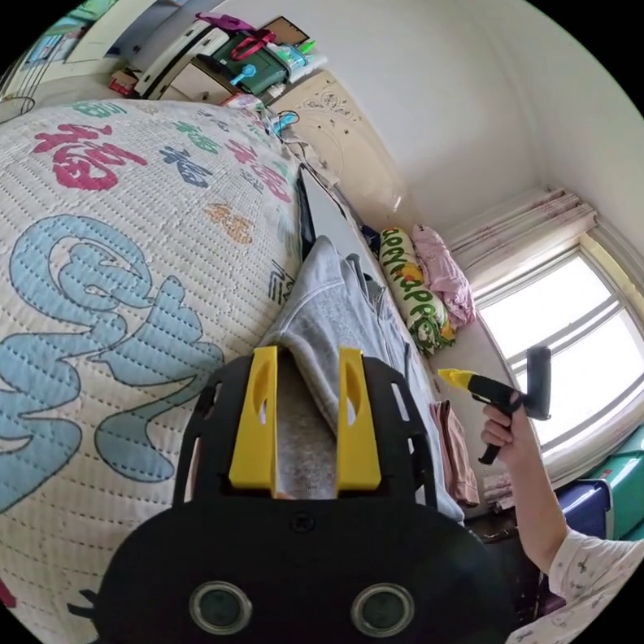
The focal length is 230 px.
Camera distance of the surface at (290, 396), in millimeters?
285
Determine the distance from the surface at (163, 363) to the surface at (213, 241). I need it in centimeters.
20.6
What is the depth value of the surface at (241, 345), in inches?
10.4
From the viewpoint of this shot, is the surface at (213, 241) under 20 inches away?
Yes.
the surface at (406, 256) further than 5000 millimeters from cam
No.
